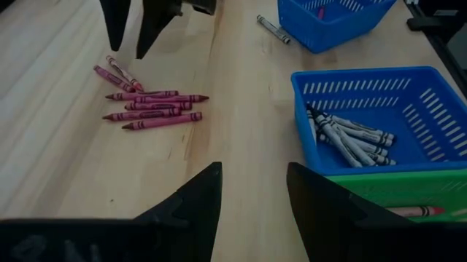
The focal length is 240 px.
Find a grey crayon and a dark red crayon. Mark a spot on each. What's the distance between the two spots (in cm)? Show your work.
Grey crayon: pixel (261, 20), depth ≈ 38.6 cm
Dark red crayon: pixel (195, 116), depth ≈ 27.6 cm
Offset across the image ≈ 18.8 cm
Depth offset = 38.6 - 27.6 = 11.0 cm
Distance = √(offset across the image² + depth offset²) = √(18.8² + 11.0²) = 21.8 cm
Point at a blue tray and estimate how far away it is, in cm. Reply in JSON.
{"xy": [401, 99], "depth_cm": 26.7}
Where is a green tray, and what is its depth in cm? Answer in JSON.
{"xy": [435, 188], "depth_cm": 19.0}
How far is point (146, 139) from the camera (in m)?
0.264
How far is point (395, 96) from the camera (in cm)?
26.7
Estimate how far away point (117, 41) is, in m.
0.297
